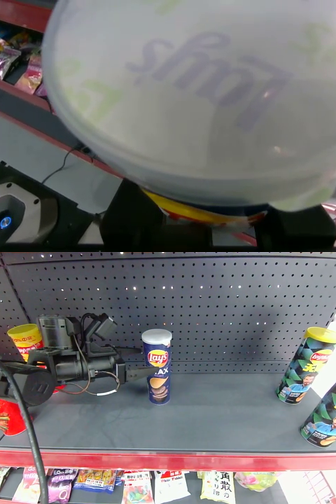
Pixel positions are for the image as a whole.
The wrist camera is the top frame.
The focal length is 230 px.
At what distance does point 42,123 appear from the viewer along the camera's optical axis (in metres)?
1.333

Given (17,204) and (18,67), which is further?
(18,67)

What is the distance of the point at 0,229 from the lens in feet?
1.141

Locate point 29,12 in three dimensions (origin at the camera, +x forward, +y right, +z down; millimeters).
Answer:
(400, -231, -190)

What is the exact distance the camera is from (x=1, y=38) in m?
1.050

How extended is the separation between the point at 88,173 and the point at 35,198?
92.0 cm

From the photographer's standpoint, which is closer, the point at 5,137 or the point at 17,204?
the point at 17,204

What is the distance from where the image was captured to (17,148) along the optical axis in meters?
1.351

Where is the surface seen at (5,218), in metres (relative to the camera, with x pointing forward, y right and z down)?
(0.354, -0.237, 0.135)

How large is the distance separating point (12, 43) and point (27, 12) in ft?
2.726

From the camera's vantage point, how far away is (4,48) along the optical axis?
3.385 feet

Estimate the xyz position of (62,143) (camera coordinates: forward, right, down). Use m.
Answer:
(1.257, -0.556, 0.095)

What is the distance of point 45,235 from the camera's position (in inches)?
13.12

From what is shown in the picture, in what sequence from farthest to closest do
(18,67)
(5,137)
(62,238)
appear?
(5,137) → (18,67) → (62,238)

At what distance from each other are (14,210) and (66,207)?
2.93 inches

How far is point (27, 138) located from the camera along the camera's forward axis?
1372 mm

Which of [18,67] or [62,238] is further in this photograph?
[18,67]

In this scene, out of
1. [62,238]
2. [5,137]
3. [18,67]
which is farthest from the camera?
[5,137]

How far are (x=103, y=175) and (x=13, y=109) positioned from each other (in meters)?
0.713

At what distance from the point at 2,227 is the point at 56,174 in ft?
3.303

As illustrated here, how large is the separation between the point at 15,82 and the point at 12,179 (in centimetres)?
74.6

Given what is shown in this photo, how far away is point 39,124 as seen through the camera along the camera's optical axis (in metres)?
1.338

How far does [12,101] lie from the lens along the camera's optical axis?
1457mm
